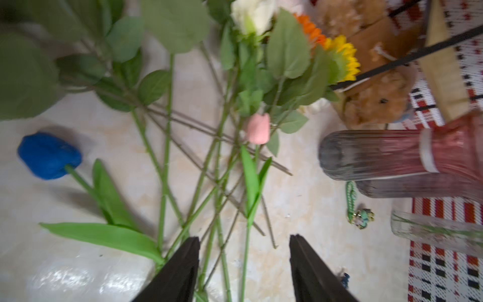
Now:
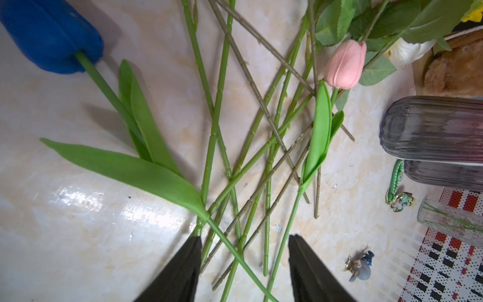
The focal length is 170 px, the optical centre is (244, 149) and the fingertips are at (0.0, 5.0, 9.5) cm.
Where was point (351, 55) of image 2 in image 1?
[257, 123]
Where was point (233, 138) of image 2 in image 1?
[184, 194]
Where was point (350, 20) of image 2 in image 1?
[261, 96]
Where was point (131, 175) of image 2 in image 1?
[101, 237]
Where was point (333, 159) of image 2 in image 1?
[279, 193]
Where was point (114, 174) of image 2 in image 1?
[88, 238]
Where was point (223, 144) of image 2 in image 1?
[174, 200]
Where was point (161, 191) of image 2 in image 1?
[122, 245]
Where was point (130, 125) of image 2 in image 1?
[99, 201]
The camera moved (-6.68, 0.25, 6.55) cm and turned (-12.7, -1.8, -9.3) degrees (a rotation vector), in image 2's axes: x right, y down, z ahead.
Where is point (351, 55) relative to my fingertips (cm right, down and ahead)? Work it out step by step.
In image 1: (257, 123)
Lens distortion: small
Without the rotation = (257, 123) rotated by (12.7, 1.8, 9.3) degrees = (271, 86)
Parallax in x = 271 − 351 = -80 px
Pixels from centre = 271 − 244 = 27 px
Depth = (focal length × move right − pixels from centre × move ahead) / parallax = (170 × (-6.68) − 27 × 6.55) / (-80) = (-1135.6 − 176.85) / (-80) = -1312.45 / (-80) = 16.4 cm
Right of the camera ≈ 10.4 cm
Down from the camera ≈ -8.4 cm
Offset = (right, down, depth) − fingertips = (10.4, -8.4, 16.4) − (0.0, 5.0, 9.5) = (10.4, -13.4, 6.9) cm
Would closing now pinch that exact spot? no
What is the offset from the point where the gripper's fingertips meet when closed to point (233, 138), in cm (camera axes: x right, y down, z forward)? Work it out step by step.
In image 1: (184, 194)
Lens distortion: small
Without the rotation = (184, 194) rotated by (12.7, 1.8, 9.3) degrees = (188, 146)
Parallax in x = 188 − 233 = -45 px
Pixels from centre = 188 − 244 = -56 px
Depth = (focal length × move right − pixels from centre × move ahead) / parallax = (170 × (-6.68) − (-56) × 6.55) / (-45) = (-1135.6 − (-366.8)) / (-45) = -768.8 / (-45) = 17.1 cm
Right of the camera = (x − centre x) × depth / focal length = (233 − 244) × 17.1 / 170 = -1.1 cm
Down from the camera = (y − centre y) × depth / focal length = (138 − 149) × 17.1 / 170 = -1.1 cm
Offset = (right, down, depth) − fingertips = (-1.1, -1.1, 17.1) − (0.0, 5.0, 9.5) = (-1.1, -6.1, 7.6) cm
Would closing now pinch that exact spot? no
